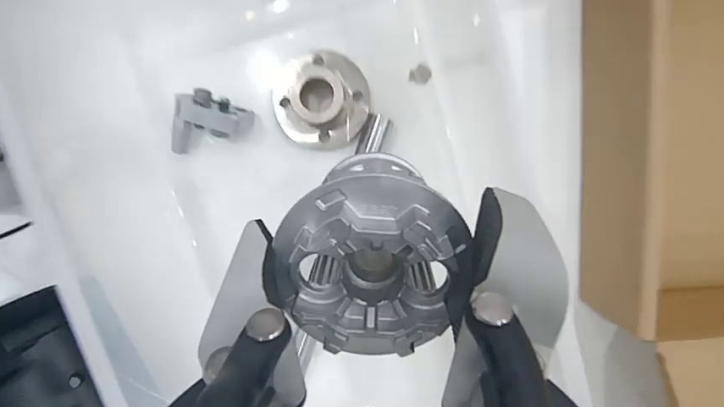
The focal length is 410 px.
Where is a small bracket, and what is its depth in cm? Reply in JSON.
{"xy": [208, 119], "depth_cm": 23.3}
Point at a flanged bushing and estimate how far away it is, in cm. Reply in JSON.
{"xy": [323, 100], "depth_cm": 23.7}
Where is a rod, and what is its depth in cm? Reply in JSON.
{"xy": [373, 134], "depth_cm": 24.3}
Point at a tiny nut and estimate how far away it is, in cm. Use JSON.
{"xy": [417, 75], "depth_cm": 24.5}
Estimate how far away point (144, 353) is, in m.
0.258
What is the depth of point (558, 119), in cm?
24.7
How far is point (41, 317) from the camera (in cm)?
52.7
